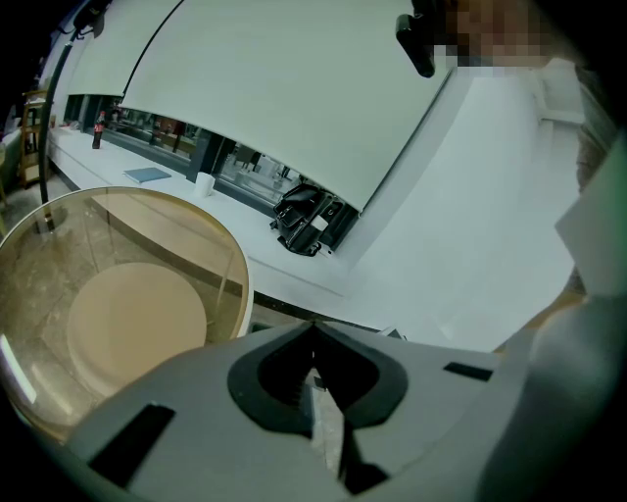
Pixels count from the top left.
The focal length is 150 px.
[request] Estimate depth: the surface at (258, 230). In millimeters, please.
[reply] Roughly 644 millimeters.
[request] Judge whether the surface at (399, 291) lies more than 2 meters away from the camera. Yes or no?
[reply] No.
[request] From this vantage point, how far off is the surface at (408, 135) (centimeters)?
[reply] Roughly 57.5 centimeters.
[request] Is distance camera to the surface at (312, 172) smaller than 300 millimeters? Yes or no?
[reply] No.
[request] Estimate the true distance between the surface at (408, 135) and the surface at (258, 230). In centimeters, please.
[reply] Roughly 90.2 centimeters.
